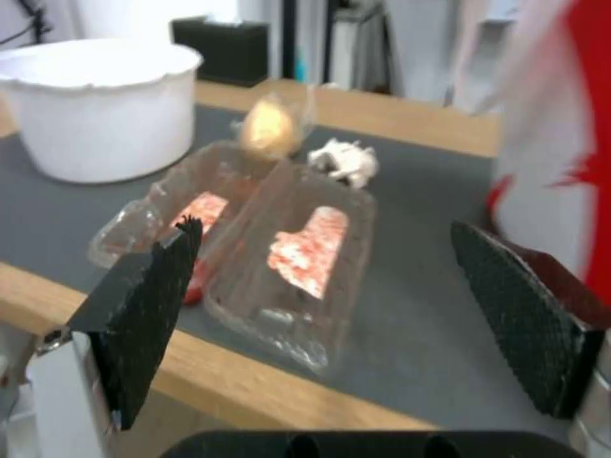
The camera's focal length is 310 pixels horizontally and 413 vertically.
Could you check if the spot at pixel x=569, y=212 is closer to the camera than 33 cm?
yes

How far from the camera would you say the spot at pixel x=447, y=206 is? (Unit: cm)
38.5 cm

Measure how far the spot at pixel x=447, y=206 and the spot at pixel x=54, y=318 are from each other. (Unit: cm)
40.6 cm

